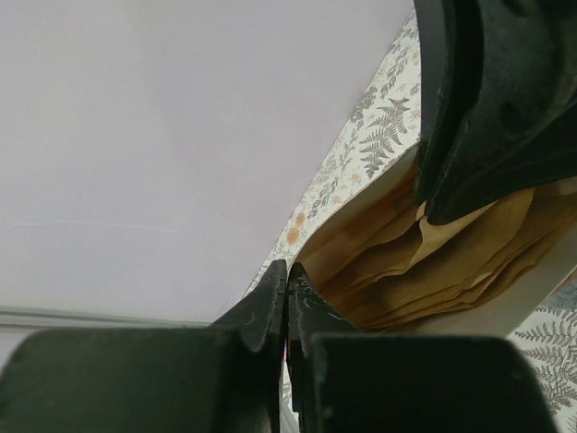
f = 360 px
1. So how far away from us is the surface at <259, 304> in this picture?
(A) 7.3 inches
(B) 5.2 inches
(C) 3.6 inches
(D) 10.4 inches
(C) 3.6 inches
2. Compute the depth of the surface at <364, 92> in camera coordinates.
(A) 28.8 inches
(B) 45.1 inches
(A) 28.8 inches
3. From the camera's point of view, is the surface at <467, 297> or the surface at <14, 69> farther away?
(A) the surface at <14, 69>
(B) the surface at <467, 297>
(A) the surface at <14, 69>
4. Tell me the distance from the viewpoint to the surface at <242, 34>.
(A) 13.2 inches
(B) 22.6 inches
(B) 22.6 inches
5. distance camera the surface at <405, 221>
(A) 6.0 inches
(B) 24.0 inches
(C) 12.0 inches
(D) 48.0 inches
(A) 6.0 inches
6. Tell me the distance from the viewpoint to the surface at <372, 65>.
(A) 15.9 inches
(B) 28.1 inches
(B) 28.1 inches
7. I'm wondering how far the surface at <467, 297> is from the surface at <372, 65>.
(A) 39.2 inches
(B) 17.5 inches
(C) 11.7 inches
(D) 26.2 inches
(D) 26.2 inches
